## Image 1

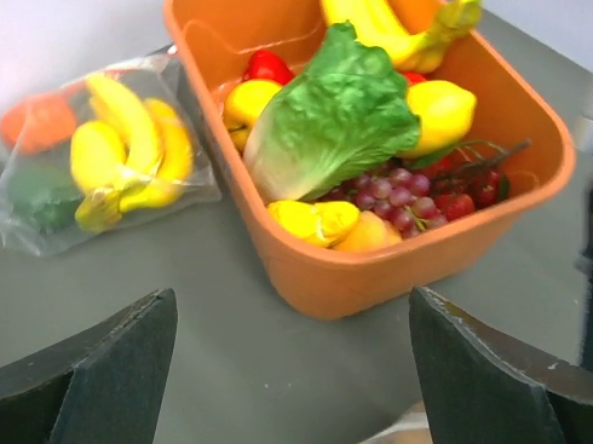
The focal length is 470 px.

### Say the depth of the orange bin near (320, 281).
The orange bin near (320, 281) appears at a camera distance of 0.371 m.

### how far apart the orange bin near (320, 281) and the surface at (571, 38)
The estimated distance from the surface at (571, 38) to the orange bin near (320, 281) is 0.648 m.

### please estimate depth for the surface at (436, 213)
The depth of the surface at (436, 213) is 0.422 m.

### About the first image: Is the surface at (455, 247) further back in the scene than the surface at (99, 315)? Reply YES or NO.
NO

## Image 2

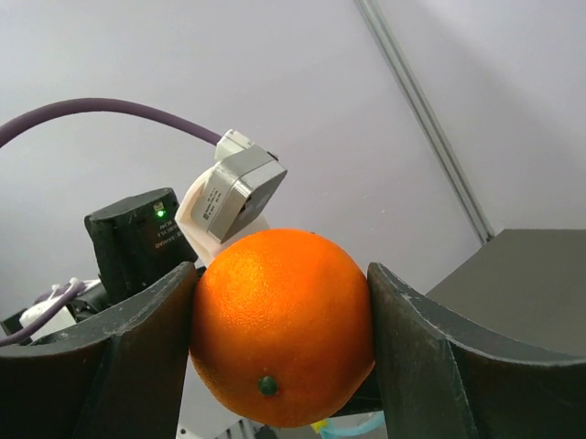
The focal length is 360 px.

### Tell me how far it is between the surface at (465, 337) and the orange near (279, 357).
The distance from the surface at (465, 337) to the orange near (279, 357) is 0.060 m.

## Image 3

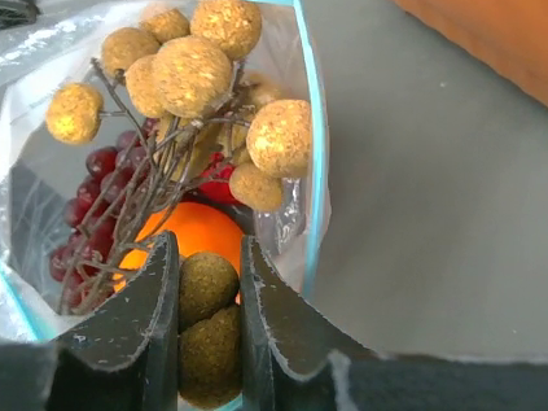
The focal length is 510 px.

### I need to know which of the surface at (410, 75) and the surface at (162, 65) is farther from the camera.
Between the surface at (410, 75) and the surface at (162, 65), the one lying at greater depth is the surface at (410, 75).

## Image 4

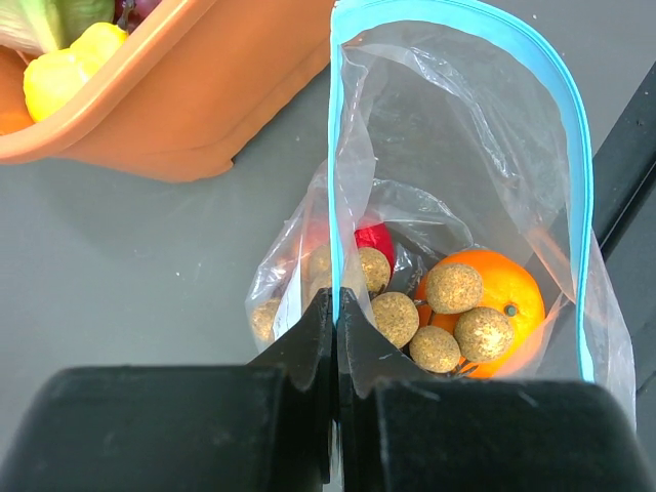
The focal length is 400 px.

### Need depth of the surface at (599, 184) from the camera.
Seen from the camera, the surface at (599, 184) lies at a depth of 0.279 m.

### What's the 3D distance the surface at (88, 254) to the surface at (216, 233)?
The estimated distance from the surface at (216, 233) to the surface at (88, 254) is 0.124 m.

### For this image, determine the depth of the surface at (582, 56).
Looking through the camera, the surface at (582, 56) is about 0.280 m away.

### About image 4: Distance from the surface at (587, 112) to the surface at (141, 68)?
Going straight from the surface at (141, 68) to the surface at (587, 112) covers 0.282 m.

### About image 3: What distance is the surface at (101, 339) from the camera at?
The surface at (101, 339) lies at roughly 0.076 m from the camera.

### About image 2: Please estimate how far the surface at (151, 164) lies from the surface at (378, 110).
As the crow flies, the surface at (151, 164) to the surface at (378, 110) is 0.530 m.

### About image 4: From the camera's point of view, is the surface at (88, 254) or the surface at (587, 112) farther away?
Of the surface at (587, 112) and the surface at (88, 254), the one sitting further away is the surface at (88, 254).

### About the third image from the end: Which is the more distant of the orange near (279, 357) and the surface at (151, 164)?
Of the orange near (279, 357) and the surface at (151, 164), the more distant from the viewpoint is the surface at (151, 164).

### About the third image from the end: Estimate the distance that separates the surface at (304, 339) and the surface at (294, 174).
Measured point to point, the surface at (304, 339) and the surface at (294, 174) are 0.701 m apart.

